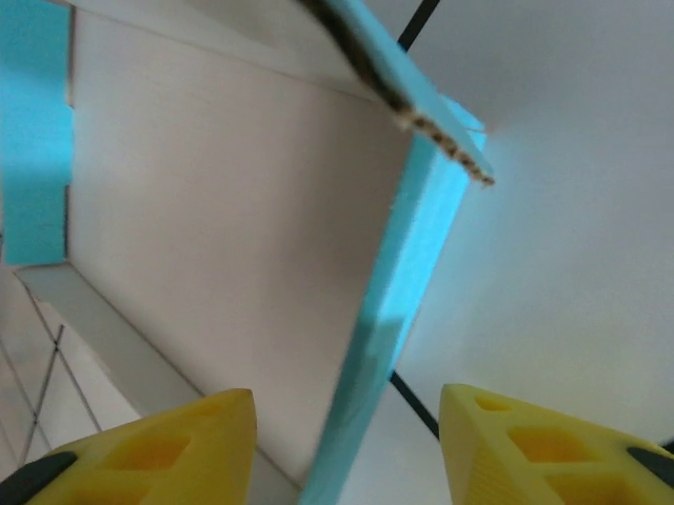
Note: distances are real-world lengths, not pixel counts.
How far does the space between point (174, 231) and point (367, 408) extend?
0.343 feet

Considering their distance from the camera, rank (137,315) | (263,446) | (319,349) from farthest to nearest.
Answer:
(137,315) > (263,446) > (319,349)

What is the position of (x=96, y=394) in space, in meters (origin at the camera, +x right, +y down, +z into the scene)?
(-0.141, 0.080, 0.241)

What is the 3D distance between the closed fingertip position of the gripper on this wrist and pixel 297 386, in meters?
0.05

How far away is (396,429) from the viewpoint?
0.12 meters

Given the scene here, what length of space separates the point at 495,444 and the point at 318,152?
8.5cm

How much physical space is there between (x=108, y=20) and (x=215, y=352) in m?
0.14

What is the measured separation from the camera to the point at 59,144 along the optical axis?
206mm

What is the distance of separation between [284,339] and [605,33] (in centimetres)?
11.4

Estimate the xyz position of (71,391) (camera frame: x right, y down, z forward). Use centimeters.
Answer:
(-17.1, 8.7, 26.6)

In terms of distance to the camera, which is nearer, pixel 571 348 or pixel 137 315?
pixel 571 348

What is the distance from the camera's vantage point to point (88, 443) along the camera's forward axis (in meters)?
0.07

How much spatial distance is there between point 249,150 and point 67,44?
131 mm

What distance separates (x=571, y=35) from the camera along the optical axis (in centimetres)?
7.8

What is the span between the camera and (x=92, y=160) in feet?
0.65

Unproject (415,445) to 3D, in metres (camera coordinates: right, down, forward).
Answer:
(0.022, 0.052, 0.114)

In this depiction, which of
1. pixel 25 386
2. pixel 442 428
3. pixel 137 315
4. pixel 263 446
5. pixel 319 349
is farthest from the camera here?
pixel 25 386

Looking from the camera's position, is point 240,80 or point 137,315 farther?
point 137,315

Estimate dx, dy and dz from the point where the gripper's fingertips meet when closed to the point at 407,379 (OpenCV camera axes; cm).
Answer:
(1.7, -0.1, 1.9)

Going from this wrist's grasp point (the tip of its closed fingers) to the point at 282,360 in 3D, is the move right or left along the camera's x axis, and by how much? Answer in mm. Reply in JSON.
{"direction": "left", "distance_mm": 20}

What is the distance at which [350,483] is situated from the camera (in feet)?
0.43

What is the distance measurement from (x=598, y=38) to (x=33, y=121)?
229 millimetres

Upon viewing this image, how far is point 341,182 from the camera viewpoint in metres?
0.11

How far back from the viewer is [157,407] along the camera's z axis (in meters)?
0.17

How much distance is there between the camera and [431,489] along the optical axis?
0.11 m

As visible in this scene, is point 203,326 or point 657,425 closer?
point 657,425

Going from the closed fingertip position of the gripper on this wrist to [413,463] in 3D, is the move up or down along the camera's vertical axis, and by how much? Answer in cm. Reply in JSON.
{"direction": "down", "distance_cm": 2.3}
